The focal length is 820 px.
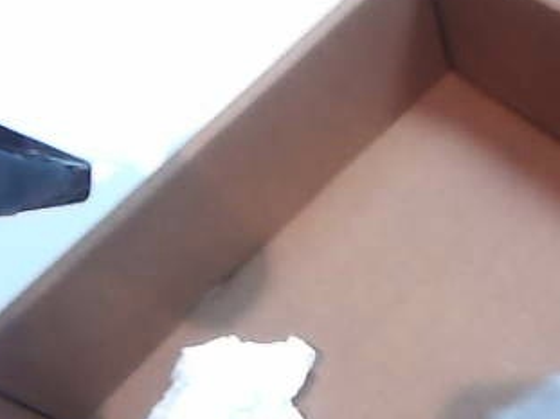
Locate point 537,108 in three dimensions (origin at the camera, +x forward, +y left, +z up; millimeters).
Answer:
(264, -84, 33)

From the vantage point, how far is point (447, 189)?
27.3 centimetres

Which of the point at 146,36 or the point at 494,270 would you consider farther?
the point at 146,36

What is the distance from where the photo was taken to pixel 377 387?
9.79 inches

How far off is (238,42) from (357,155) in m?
0.083

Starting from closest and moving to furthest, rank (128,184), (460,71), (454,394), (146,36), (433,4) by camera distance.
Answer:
1. (454,394)
2. (433,4)
3. (460,71)
4. (128,184)
5. (146,36)

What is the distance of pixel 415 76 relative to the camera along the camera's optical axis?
0.938 feet

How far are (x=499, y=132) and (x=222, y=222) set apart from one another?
99mm

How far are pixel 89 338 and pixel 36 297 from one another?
0.029 meters

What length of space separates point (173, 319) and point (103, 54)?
0.463ft

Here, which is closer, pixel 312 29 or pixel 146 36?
pixel 312 29

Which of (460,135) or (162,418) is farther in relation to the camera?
(460,135)

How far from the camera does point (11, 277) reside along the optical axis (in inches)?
12.75

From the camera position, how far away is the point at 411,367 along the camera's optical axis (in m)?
0.248

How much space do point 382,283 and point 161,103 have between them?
0.130m

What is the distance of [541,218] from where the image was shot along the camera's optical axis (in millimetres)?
256

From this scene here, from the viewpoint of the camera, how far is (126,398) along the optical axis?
27.8 centimetres

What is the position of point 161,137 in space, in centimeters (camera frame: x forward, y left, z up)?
(33.1, 4.7, 2.9)

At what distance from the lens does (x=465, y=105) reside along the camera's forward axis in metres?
0.286

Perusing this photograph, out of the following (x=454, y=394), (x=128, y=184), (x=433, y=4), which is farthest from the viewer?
(x=128, y=184)

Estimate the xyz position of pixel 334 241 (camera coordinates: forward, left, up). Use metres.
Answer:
(0.279, -0.018, -0.011)

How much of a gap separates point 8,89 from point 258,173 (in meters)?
0.166

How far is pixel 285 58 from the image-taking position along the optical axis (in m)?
0.247
